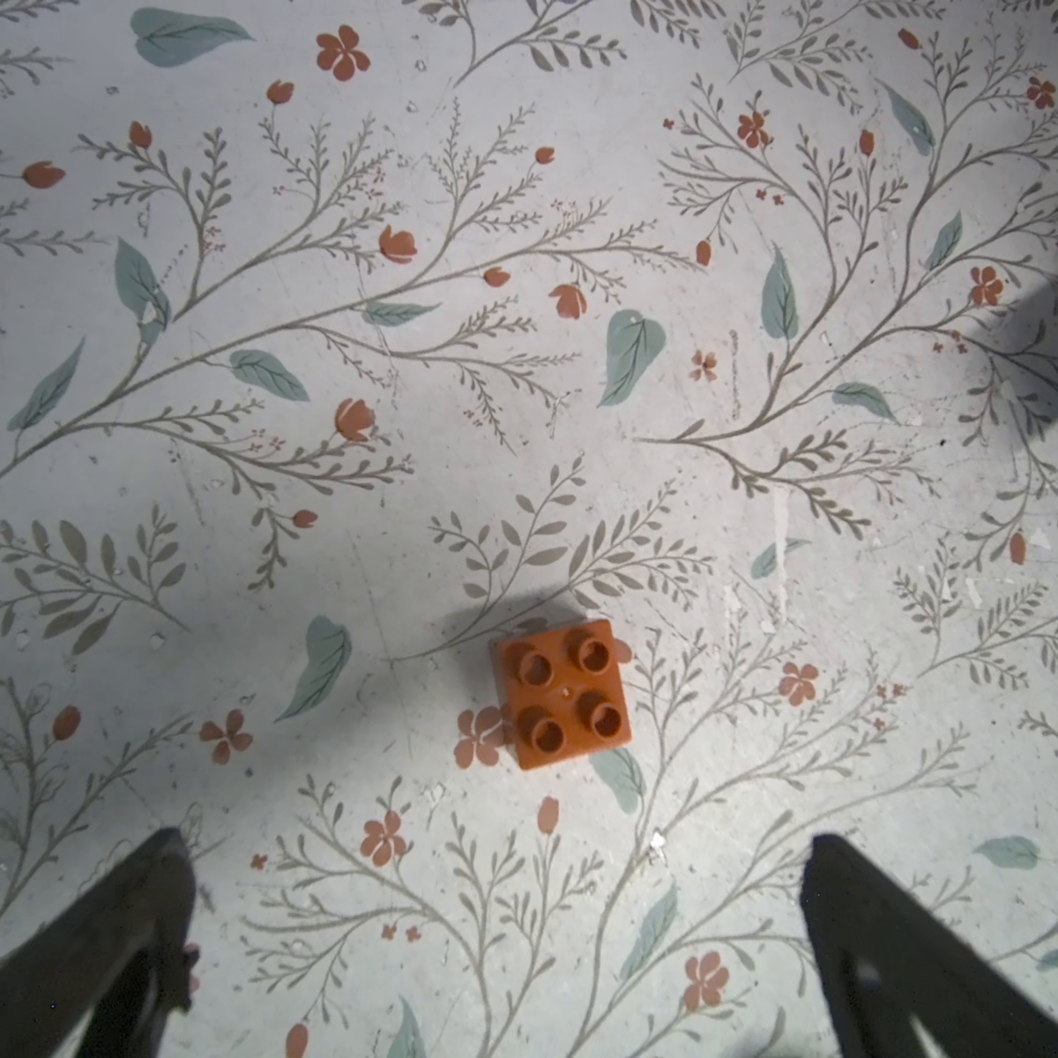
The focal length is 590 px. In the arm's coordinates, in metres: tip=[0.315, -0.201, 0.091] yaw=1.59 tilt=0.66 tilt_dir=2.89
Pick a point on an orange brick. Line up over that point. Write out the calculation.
Orange brick: at (562, 693)
Going straight down, the gripper lands at: (462, 764)
Offset right in the image ≈ 0.024 m
Offset up in the image ≈ 0.020 m
Image right, in the arm's axes = (cos(yaw), sin(yaw)) = (cos(1.59), sin(1.59)) = (-0.019, 1.000)
Image up, in the arm's axes = (-sin(yaw), cos(yaw)) = (-1.000, -0.019)
Move = offset right × image right + offset up × image up = 0.024 × (-0.019, 1.000) + 0.020 × (-1.000, -0.019) = (-0.020, 0.024) m
New position = tip + move = (0.315, -0.201) + (-0.020, 0.024) = (0.295, -0.177) m
Length of the move = √((-0.020)² + 0.024²) = 0.031 m
Lined up before moving (within 0.02 m)? 0.031 ≥ 0.02, so no
